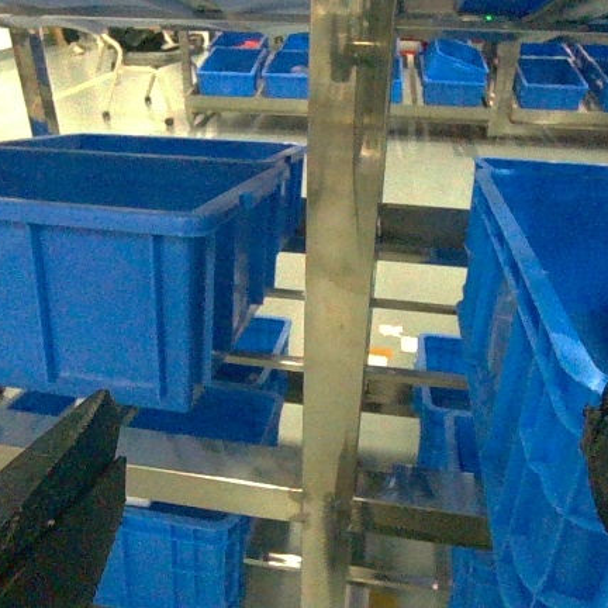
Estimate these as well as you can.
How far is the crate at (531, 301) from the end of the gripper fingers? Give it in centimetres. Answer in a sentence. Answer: The crate at (531, 301) sits 26.5 cm from the gripper's fingertips.
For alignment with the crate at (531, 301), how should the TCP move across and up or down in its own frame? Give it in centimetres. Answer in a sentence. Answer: Aligning the claw with the crate at (531, 301) in the gripper's frame takes 12.3 cm right and 11.0 cm down.
